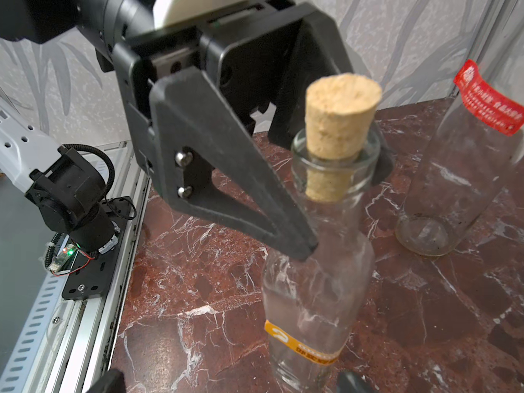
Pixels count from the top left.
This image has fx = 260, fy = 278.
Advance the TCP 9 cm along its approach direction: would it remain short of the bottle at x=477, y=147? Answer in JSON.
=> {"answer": true}
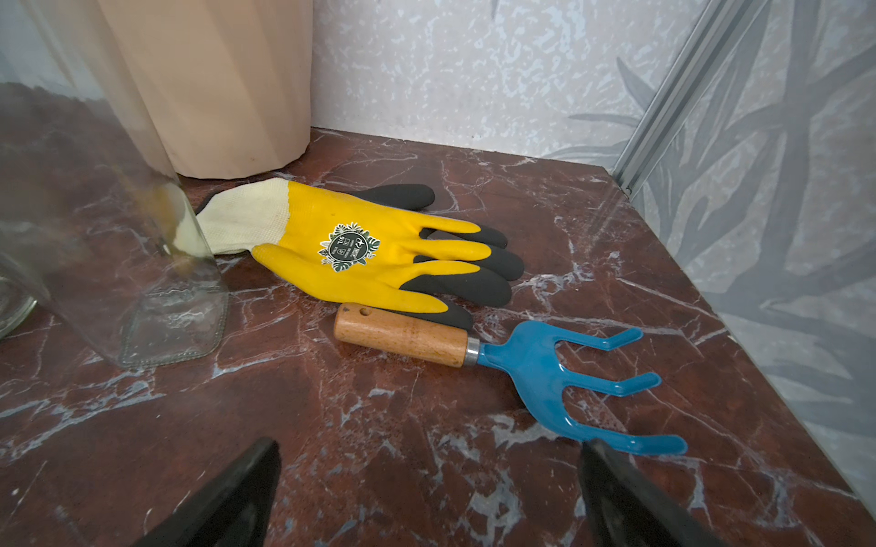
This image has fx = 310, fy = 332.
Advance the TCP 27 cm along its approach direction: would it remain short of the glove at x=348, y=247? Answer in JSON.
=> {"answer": false}
